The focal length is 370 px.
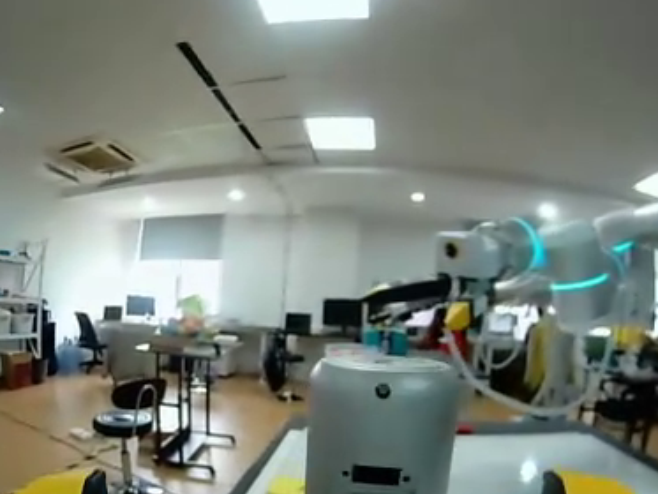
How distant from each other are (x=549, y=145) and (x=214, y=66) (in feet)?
9.645

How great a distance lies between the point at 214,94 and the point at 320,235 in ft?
8.762

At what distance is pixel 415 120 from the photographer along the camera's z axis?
10.081 feet

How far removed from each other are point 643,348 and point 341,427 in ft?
11.129

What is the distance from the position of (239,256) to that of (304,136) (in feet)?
6.914

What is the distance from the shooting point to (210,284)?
16.023 ft

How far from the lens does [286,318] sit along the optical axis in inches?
182.08

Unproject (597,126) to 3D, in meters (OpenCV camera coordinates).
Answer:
(2.242, -1.153, 2.479)

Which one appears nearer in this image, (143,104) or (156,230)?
(143,104)

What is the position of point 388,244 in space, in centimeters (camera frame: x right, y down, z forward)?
(80.3, -4.4, 499.6)

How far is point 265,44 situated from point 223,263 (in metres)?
3.338

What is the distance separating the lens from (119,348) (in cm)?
388.1

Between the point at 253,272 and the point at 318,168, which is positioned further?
the point at 253,272

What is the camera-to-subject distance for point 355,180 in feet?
14.041

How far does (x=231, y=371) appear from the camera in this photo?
4974mm

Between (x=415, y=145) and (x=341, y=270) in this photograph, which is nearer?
(x=415, y=145)

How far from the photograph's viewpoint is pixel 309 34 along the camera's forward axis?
2.075m

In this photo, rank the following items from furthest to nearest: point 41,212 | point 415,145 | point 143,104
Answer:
point 41,212, point 415,145, point 143,104

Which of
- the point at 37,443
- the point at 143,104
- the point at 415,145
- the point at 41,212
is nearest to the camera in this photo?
the point at 37,443

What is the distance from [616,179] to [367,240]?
3.307 meters

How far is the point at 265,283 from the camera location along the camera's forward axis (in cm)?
488.6

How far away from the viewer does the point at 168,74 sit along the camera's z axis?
2.384 m

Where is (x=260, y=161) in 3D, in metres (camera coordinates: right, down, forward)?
(-0.763, -0.980, 4.104)
